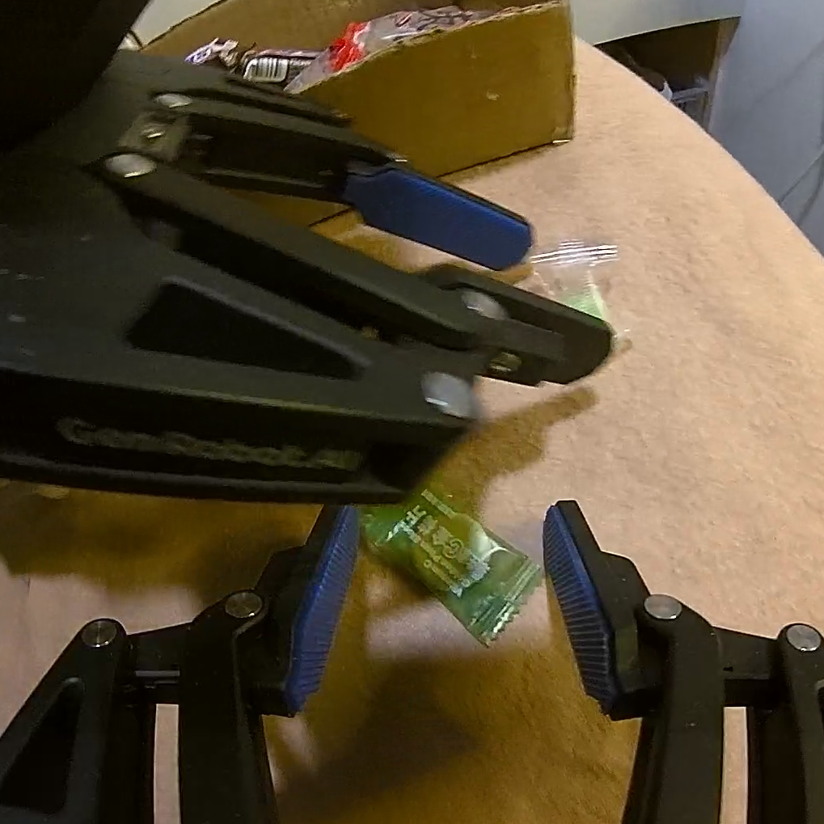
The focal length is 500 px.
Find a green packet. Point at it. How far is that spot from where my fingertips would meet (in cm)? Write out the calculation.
Where the fingertips would meet: at (448, 526), depth ≈ 12.9 cm
Green packet: at (476, 572), depth ≈ 12.1 cm
Forward = object depth - fingertip depth = 12.1 - 12.9 = -0.8 cm
Right of the fingertips ≈ 0.7 cm
Down from the fingertips ≈ 1.0 cm
Distance = sqrt(forward^2 + right^2 + down^2) = sqrt((-0.8)^2 + 0.7^2 + 1.0^2) = 1.5 cm
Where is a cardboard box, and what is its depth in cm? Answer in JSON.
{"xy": [485, 90], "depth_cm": 14.6}
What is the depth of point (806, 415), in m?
0.116
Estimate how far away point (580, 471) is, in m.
0.127
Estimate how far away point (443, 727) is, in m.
0.108
